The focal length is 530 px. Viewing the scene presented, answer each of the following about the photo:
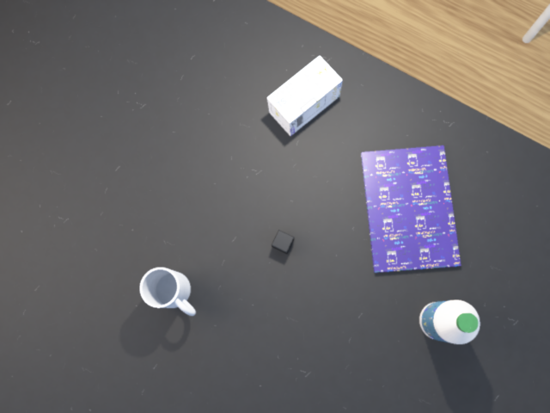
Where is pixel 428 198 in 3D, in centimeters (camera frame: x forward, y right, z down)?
(101.4, 29.2, -1.6)

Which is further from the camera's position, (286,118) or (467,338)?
(286,118)

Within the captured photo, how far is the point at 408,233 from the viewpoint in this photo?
39.46 inches

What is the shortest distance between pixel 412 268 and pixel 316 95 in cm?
36.8

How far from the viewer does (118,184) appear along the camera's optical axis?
106.0cm

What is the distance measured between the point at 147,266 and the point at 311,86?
46.4 cm

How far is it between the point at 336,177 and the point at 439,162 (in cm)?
20.0

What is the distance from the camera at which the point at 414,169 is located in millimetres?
1026

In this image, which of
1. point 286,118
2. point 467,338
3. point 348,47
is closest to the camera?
point 467,338

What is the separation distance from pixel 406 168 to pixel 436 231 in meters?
0.133

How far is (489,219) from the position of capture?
1.011 metres

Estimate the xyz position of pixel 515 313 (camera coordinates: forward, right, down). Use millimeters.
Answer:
(975, 440, 196)

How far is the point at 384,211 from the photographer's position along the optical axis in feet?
3.323

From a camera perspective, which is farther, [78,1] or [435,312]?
[78,1]

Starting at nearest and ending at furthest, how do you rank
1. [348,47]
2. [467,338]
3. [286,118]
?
1. [467,338]
2. [286,118]
3. [348,47]

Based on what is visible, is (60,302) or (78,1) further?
(78,1)

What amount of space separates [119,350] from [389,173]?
612mm

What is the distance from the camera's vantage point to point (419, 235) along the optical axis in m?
1.001

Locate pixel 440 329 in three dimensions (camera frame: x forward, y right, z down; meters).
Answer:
(0.853, 0.265, 0.196)

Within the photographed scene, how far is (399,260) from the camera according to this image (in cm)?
99.3

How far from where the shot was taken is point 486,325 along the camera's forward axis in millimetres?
973

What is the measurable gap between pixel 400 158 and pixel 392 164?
21mm

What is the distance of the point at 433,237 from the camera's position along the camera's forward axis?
99.9 cm
